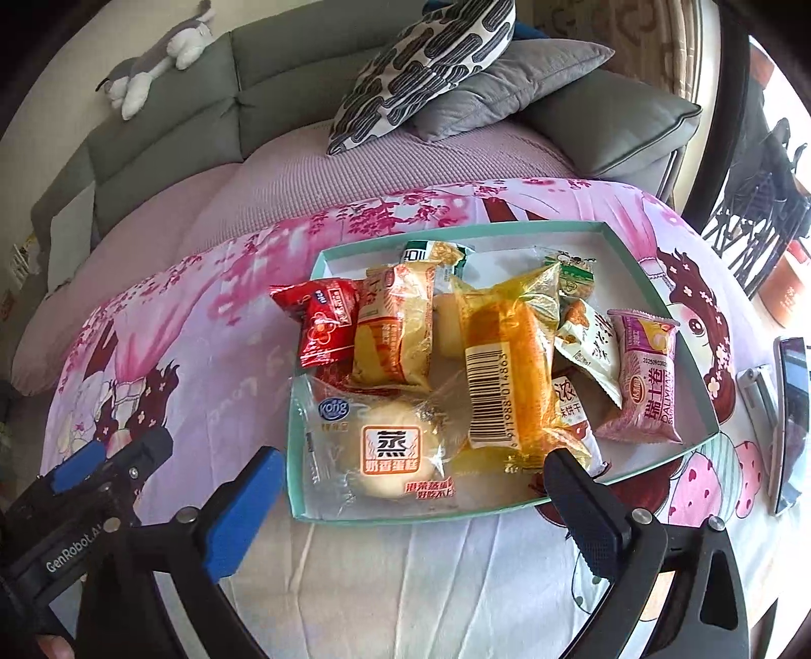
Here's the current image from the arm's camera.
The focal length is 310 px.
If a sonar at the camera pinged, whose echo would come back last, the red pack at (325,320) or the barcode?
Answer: The red pack.
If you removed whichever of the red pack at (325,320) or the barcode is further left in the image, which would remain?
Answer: The barcode.
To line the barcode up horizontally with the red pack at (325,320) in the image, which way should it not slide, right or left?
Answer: Right.
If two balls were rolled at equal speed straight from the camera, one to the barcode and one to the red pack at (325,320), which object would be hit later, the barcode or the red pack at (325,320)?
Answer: The red pack.
